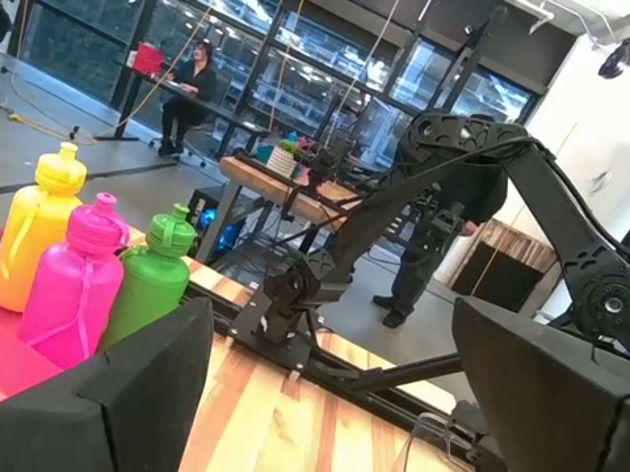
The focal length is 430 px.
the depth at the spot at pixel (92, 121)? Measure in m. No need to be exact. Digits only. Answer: 4.5
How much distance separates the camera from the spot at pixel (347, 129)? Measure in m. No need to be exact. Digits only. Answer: 4.4
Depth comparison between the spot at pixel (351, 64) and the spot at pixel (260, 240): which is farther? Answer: spot at pixel (351, 64)
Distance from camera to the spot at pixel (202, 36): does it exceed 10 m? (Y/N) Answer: N
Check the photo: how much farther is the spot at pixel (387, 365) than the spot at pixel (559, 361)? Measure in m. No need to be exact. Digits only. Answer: 0.7
